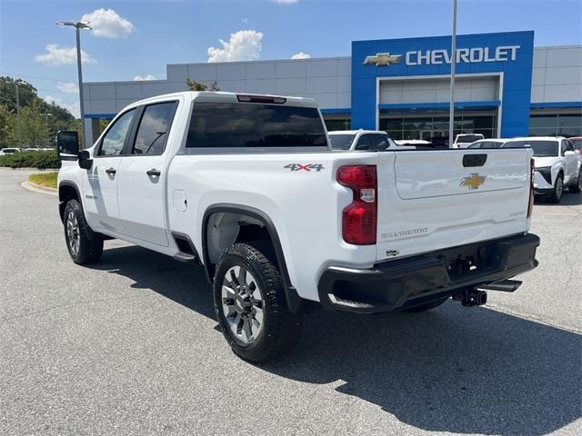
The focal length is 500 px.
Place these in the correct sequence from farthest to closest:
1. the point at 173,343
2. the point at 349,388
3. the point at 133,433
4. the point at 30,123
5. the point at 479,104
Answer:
the point at 30,123 → the point at 479,104 → the point at 173,343 → the point at 349,388 → the point at 133,433

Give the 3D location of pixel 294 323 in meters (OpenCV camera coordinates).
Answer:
(0.02, 0.75, 3.56)

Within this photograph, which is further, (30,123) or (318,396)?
(30,123)

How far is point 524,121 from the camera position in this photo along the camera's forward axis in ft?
110

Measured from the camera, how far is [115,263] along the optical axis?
695 centimetres

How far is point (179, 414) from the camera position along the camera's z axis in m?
3.06

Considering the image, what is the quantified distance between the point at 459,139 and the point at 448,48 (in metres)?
9.24

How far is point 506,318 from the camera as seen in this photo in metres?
4.76

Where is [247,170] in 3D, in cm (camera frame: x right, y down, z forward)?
(-31, -34, 361)

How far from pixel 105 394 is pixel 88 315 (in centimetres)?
171

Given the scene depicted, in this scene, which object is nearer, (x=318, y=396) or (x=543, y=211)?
(x=318, y=396)

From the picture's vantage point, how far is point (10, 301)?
210 inches

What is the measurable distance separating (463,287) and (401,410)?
3.20 feet

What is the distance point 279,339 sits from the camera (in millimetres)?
3547

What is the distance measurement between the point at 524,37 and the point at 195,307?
113 ft

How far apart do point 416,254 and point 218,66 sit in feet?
119

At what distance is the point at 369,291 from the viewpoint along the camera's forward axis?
302 cm

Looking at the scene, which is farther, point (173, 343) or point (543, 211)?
point (543, 211)

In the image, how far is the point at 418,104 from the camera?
3431 centimetres

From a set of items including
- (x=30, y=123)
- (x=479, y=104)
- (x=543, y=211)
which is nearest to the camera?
(x=543, y=211)

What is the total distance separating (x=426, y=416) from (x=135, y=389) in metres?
1.90

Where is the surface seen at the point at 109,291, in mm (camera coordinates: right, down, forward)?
(-2055, 829, 5664)

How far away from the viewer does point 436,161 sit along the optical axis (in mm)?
3252
